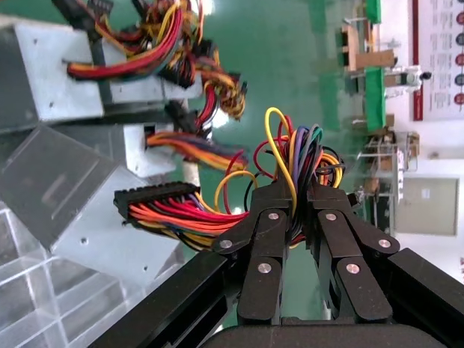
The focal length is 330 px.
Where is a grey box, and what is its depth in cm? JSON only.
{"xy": [18, 91], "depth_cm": 28.4}
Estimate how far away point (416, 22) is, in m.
4.072
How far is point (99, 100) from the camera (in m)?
0.327
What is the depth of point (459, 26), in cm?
394.9
